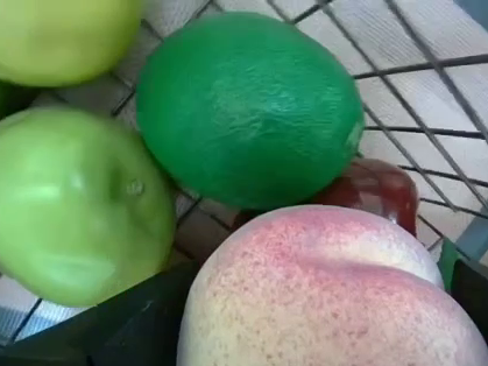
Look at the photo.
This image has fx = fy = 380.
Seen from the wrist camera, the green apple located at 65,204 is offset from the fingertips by 8.7 cm to the left.
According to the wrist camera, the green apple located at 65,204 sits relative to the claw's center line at 1.3 cm up.
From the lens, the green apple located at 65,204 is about 12.8 cm away.
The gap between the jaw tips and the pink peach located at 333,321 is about 4.0 cm.
